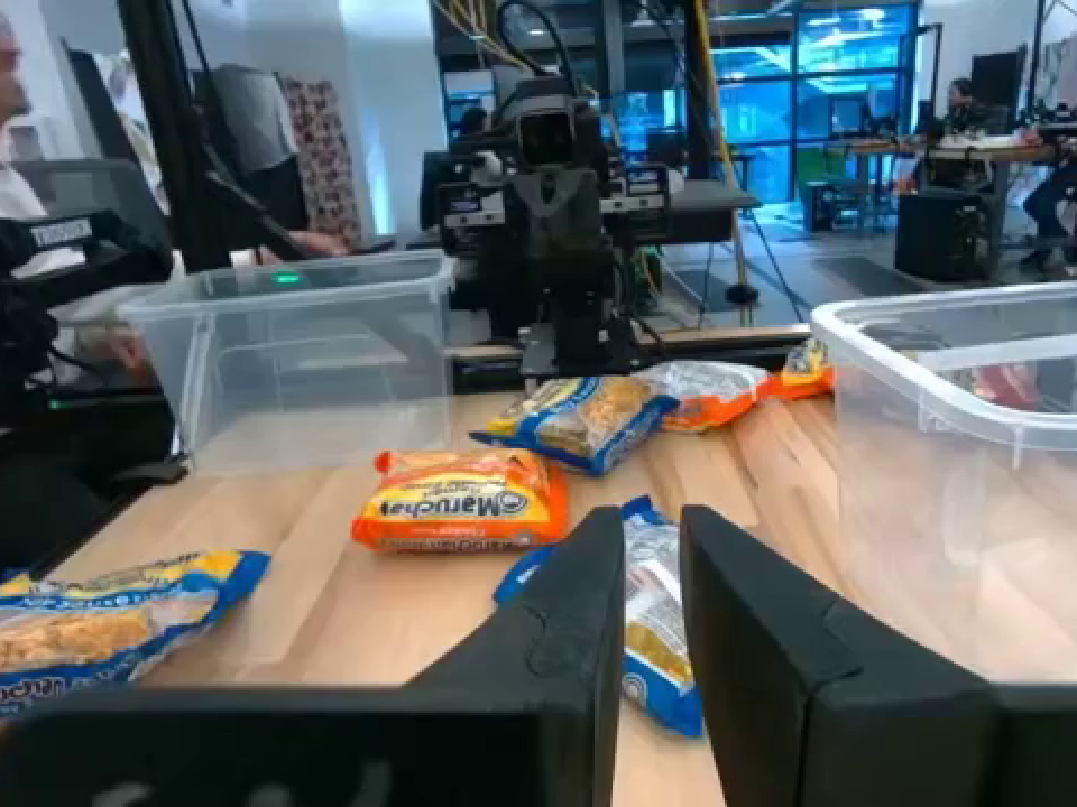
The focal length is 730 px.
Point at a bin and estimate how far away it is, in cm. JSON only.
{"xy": [297, 348], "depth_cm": 52.9}
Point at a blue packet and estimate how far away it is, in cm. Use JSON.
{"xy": [39, 639], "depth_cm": 35.3}
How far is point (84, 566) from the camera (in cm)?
48.2
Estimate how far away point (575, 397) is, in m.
0.576
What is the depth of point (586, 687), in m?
0.058
